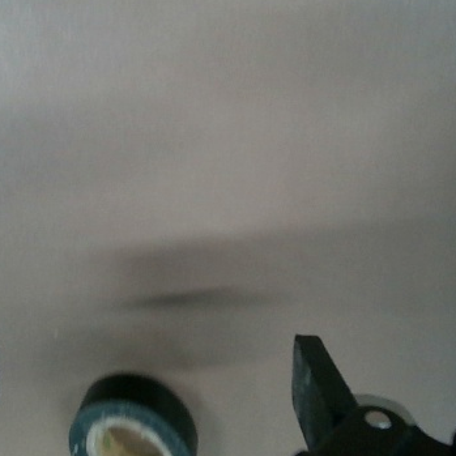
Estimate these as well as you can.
Reaching the black tape roll at <133, 435> means the fingers travel 7 millimetres left, 45 millimetres down and 34 millimetres forward.
